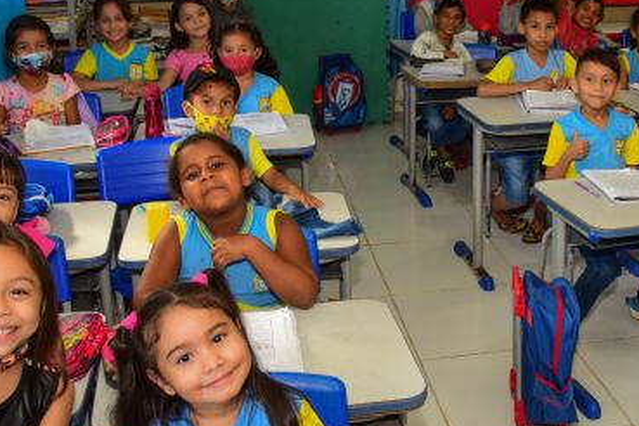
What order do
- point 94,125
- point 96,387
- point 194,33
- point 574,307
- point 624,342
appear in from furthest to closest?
point 194,33 → point 94,125 → point 624,342 → point 574,307 → point 96,387

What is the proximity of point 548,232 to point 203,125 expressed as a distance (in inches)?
53.0

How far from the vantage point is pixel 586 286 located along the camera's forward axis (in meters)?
3.25

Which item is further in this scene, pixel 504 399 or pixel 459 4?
pixel 459 4

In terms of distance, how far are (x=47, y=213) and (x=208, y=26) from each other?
7.61ft

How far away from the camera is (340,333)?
2191mm

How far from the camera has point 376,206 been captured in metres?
4.97

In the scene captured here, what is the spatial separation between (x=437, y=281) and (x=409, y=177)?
1344 millimetres

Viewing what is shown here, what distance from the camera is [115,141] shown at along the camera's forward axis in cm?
377

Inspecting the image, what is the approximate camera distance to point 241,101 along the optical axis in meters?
4.24

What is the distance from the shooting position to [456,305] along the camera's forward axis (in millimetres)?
3784

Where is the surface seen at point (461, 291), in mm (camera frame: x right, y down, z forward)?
(599, 334, 3906)

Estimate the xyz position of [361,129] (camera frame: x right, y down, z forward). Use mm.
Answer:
(294, -587, 6523)

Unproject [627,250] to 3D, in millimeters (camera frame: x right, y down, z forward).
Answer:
(1154, 142, 3383)

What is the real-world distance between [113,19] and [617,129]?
2.80 metres

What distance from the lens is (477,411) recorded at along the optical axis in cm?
302

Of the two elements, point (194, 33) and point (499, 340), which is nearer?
point (499, 340)

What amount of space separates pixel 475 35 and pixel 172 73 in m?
1.98

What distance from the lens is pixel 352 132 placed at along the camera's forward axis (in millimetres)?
6455

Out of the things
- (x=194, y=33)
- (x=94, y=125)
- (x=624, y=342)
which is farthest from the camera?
(x=194, y=33)

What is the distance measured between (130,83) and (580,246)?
253 centimetres

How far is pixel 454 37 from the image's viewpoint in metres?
5.52
